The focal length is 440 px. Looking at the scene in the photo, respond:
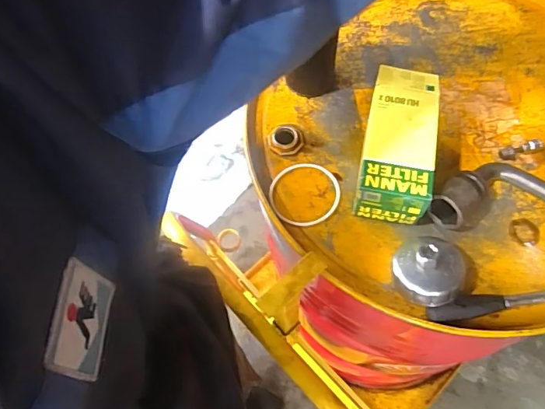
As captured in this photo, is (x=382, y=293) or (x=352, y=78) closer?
(x=382, y=293)

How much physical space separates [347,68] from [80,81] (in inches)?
18.89

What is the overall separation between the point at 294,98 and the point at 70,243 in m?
0.427

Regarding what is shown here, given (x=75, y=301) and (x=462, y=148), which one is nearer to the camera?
(x=75, y=301)

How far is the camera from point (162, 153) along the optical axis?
319mm

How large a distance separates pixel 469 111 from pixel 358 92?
0.519ft

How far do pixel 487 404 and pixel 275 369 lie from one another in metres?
0.621

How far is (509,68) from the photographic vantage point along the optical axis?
2.034 ft

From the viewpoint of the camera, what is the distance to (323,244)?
52.1 cm

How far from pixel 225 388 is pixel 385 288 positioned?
204mm

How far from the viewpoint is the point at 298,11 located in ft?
1.045

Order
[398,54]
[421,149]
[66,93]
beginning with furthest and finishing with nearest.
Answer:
[398,54] > [421,149] > [66,93]

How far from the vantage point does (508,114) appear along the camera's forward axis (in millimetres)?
586

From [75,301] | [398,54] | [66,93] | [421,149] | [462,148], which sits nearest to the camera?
[66,93]

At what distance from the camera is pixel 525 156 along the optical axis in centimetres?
55.8

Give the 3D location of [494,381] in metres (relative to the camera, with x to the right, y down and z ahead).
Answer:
(0.656, 0.519, 1.267)

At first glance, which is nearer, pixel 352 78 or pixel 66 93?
pixel 66 93

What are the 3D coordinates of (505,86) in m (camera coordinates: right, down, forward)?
(0.335, -0.169, 0.607)

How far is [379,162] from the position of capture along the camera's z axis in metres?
0.483

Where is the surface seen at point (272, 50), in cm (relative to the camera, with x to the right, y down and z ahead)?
(0.1, -11.5, 32.7)

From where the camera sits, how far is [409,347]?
0.730 m

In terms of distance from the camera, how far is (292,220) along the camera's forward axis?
0.537 meters

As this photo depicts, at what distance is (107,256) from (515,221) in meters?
0.464
